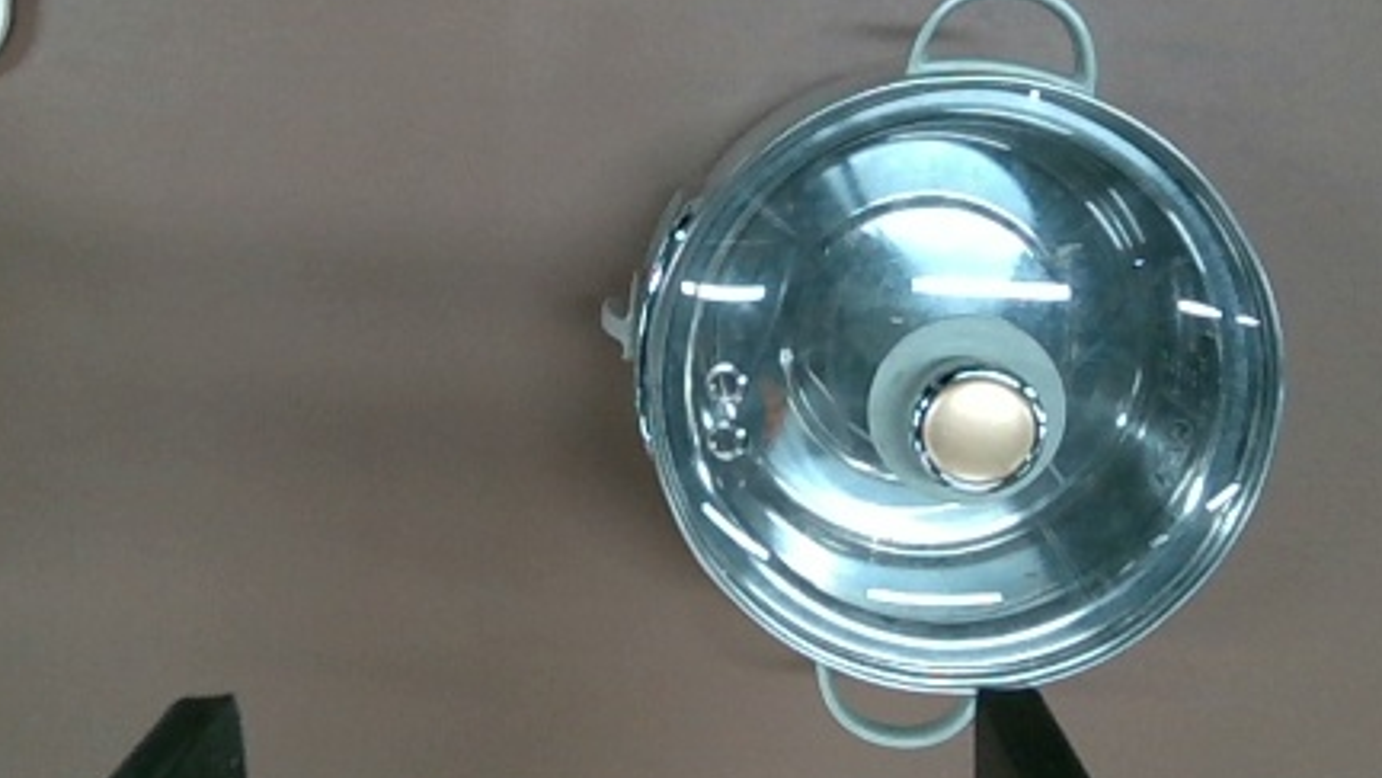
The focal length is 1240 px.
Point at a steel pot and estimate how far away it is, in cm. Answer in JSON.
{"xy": [951, 337], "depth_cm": 44.2}
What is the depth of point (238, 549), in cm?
63.6
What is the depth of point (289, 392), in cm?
62.5
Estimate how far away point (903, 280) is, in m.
0.571
